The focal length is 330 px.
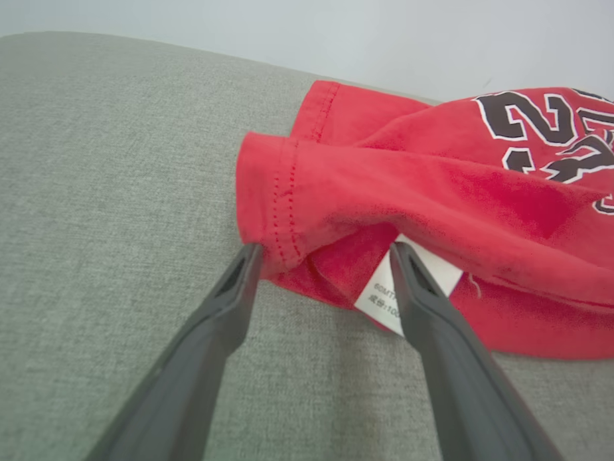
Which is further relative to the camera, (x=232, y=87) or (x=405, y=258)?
(x=232, y=87)

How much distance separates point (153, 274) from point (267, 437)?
0.227ft

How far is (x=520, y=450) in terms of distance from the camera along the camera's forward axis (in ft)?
0.160

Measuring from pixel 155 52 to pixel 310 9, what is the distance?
236mm

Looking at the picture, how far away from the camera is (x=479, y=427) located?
5.4 cm

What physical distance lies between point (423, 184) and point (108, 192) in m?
0.140

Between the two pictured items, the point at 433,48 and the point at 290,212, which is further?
the point at 433,48

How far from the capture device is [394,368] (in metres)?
0.116

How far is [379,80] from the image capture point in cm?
47.9

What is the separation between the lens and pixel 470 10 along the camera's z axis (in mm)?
409

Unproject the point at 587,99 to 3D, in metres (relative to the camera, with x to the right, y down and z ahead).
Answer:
(0.208, -0.097, 0.221)

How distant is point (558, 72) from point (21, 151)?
64.5 cm

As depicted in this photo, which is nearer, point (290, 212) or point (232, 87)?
point (290, 212)

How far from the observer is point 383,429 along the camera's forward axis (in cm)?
10.4

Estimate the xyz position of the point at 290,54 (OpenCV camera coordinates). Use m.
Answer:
(-0.025, -0.252, 0.453)

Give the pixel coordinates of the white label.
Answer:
(377,295)

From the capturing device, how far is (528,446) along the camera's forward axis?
4.9 centimetres

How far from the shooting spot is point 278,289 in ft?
0.416
